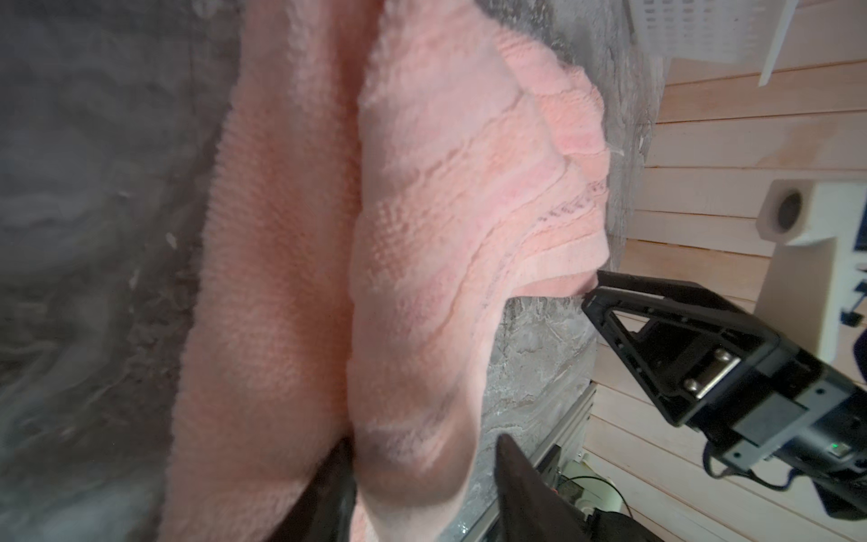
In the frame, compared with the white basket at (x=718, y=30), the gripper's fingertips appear lower.
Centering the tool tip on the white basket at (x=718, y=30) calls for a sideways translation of 23.7 cm to the right.
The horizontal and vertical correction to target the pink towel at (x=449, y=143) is 0.6 cm to the right and 8.3 cm up.
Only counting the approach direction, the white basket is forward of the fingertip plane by 23.5 cm.
